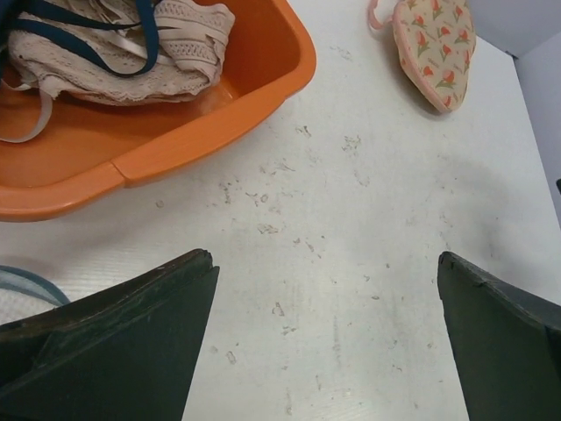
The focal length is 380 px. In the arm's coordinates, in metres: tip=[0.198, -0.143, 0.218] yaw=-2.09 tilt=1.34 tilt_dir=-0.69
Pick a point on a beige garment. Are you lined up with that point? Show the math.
Beige garment: at (193, 25)
Spot straight below the gripper: (182, 317)
Offset right in the picture: about -0.048 m (as if seen from straight overhead; perspective puts the point's pixel right of the landing spot)
Offset up in the picture: about 0.219 m
Picture right, in the arm's axes = (cos(yaw), sin(yaw)) = (cos(-2.09), sin(-2.09)) = (-0.496, -0.868)
Picture up, in the arm's axes = (-sin(yaw), cos(yaw)) = (0.868, -0.496)
Move = offset right * picture right + offset up * picture up = -0.048 * (-0.496, -0.868) + 0.219 * (0.868, -0.496) = (0.214, -0.067) m
Goal = tip + move = (0.198, -0.143) + (0.214, -0.067) = (0.412, -0.210) m
Distance to move = sqrt(0.214^2 + (-0.067)^2) = 0.224 m
Lined up (within 0.02 m)? 0.224 >= 0.02, so no
